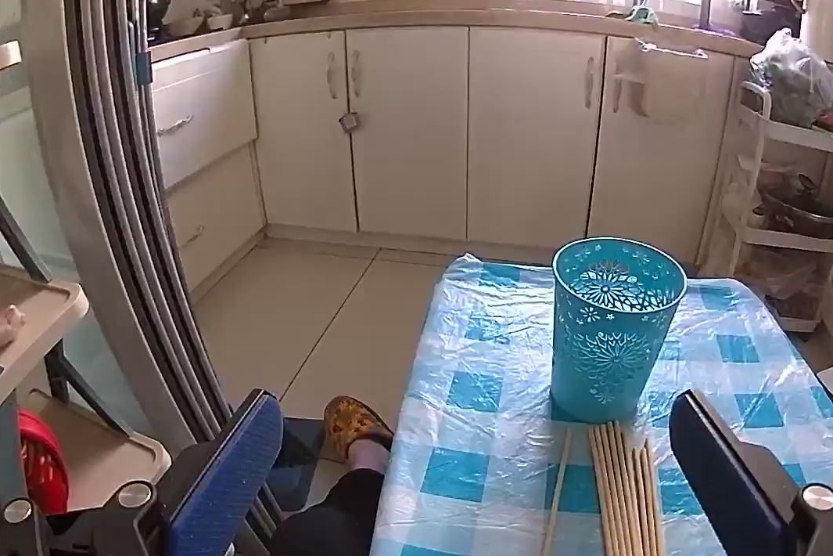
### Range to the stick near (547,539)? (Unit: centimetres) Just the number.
35.0

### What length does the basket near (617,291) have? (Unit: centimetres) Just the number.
19.0

